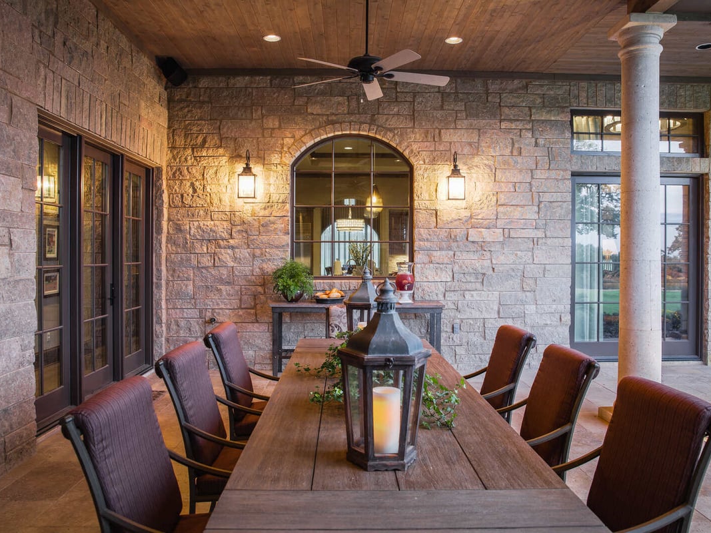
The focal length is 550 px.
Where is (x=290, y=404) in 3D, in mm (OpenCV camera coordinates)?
(-229, 485, 1963)

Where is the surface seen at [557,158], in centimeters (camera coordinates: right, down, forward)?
(206, -110, 558)

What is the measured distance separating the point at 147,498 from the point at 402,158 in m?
4.60

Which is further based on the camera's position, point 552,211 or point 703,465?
point 552,211

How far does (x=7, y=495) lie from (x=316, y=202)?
144 inches

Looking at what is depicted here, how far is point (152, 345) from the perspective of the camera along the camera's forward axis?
547 centimetres

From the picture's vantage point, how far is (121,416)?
4.83 ft

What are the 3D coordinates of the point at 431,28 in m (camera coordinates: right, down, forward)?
(0.62, -1.94, 4.51)

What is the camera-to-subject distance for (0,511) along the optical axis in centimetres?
259

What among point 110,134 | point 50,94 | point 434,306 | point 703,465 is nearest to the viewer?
point 703,465

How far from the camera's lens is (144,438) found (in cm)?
158

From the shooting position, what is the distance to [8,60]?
3.01 metres

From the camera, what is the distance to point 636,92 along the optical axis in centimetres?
370

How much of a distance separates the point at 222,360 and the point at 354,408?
1327 millimetres

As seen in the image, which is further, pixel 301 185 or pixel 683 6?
pixel 301 185

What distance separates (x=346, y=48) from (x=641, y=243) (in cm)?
297

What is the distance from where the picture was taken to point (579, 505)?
1.19 metres

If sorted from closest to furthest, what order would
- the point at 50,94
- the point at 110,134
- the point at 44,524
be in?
the point at 44,524 < the point at 50,94 < the point at 110,134

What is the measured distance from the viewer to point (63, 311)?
12.7 feet

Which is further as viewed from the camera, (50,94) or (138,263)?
(138,263)

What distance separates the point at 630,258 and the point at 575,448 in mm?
1330

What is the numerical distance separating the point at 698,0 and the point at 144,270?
16.7 ft

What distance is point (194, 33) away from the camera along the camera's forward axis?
4619mm
